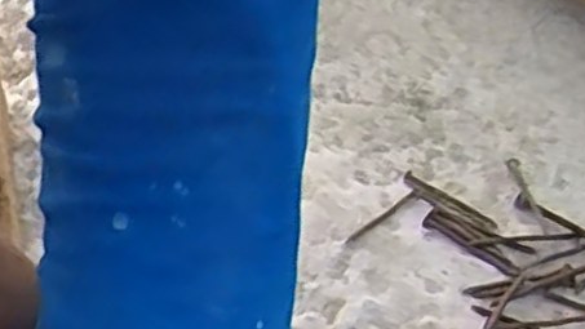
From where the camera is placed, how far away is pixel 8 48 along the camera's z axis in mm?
486

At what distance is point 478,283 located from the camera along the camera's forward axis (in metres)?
0.404

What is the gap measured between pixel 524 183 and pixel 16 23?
287mm

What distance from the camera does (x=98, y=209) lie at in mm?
181

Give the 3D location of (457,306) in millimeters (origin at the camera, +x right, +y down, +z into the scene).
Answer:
(73, 63, 396)

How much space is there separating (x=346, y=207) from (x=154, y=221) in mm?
250

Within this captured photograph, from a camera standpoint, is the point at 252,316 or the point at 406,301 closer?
the point at 252,316

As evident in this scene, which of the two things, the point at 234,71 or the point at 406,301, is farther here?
the point at 406,301

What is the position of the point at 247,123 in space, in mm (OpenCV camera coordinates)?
(-9, -8, 183)

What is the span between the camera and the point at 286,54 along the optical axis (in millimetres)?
185

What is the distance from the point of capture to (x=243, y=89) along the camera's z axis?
7.13 inches

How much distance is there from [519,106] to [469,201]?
6.9 centimetres

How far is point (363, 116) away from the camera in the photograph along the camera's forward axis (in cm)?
47.0

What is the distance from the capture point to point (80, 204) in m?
0.185

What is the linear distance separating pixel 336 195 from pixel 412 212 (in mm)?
37

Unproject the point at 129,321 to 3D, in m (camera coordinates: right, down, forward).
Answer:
(-0.032, 0.031, 0.177)

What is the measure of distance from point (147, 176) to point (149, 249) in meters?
0.015

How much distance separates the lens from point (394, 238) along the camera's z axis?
1.362 feet

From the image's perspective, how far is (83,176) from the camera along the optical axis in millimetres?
183
